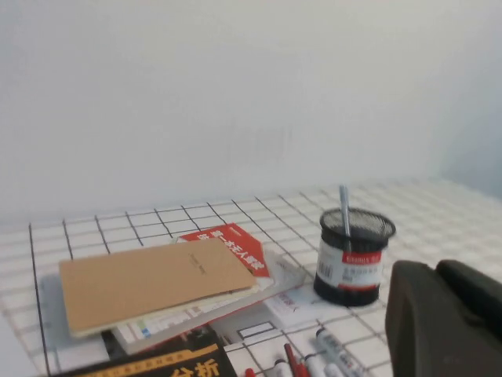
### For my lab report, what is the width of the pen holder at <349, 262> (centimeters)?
The pen holder at <349, 262>: about 7.4 centimeters.

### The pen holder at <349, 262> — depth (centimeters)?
Close to 54.2 centimeters.

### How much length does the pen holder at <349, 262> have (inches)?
Roughly 4.8 inches.

